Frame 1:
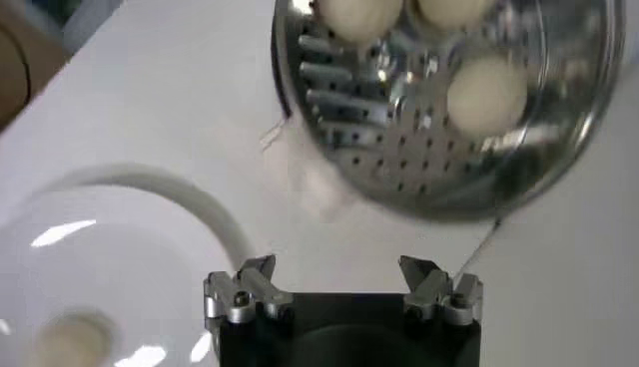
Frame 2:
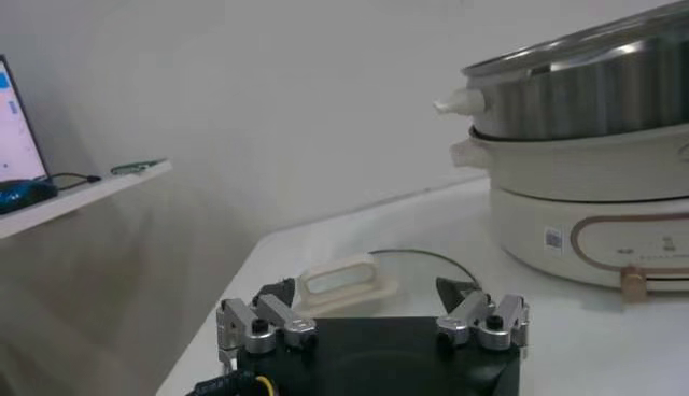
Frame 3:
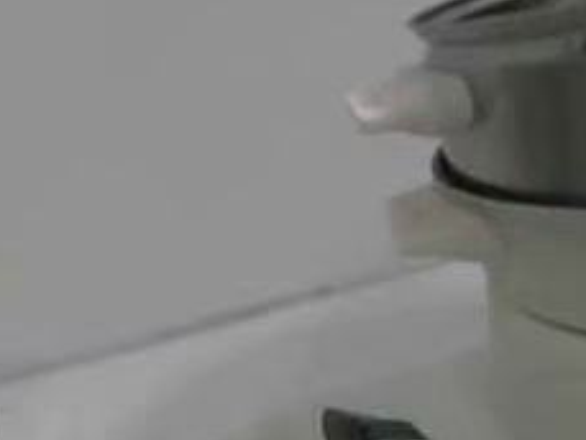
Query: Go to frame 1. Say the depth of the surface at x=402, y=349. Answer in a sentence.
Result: The surface at x=402, y=349 sits about 128 mm away.
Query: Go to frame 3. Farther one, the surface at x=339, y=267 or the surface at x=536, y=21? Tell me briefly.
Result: the surface at x=339, y=267
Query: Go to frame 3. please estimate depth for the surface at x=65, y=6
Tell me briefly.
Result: Roughly 650 mm.
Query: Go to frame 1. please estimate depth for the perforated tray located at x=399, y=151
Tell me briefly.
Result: Roughly 333 mm from the viewpoint.
